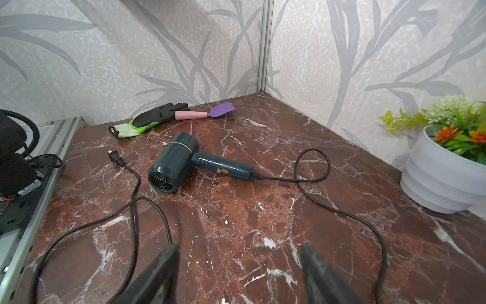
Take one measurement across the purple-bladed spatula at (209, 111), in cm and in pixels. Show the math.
Actual size ≈ 19.7 cm
Opposite edges: (175, 118), (233, 107)
Size in the image = sqrt((233 - 175)^2 + (118 - 107)^2) = 59 px
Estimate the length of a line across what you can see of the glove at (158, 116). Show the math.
Actual size ≈ 24.0 cm
Opposite edges: (113, 134), (187, 105)
Size in the image = sqrt((187 - 113)^2 + (134 - 105)^2) = 79 px
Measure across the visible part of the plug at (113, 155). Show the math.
Actual size ≈ 4.5 cm
Opposite edges: (109, 150), (121, 165)
Size in the image = sqrt((121 - 109)^2 + (165 - 150)^2) = 19 px
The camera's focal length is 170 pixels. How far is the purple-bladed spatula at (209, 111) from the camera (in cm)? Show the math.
Depth = focal length * actual size / size in the image = 170 * 19.7 / 59 = 56.8 cm
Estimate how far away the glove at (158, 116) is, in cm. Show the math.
Depth = focal length * actual size / size in the image = 170 * 24.0 / 79 = 51.6 cm
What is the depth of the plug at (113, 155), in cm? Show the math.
Depth = focal length * actual size / size in the image = 170 * 4.5 / 19 = 40.3 cm
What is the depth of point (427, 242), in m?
0.28
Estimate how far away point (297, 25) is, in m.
0.58
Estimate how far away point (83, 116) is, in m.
0.59
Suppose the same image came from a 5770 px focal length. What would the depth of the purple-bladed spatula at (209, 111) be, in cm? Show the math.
Depth = focal length * actual size / size in the image = 5770 * 19.7 / 59 = 1926.6 cm
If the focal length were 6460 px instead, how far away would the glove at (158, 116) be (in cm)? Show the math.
Depth = focal length * actual size / size in the image = 6460 * 24.0 / 79 = 1962.5 cm
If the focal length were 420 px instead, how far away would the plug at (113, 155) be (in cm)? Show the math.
Depth = focal length * actual size / size in the image = 420 * 4.5 / 19 = 99.5 cm
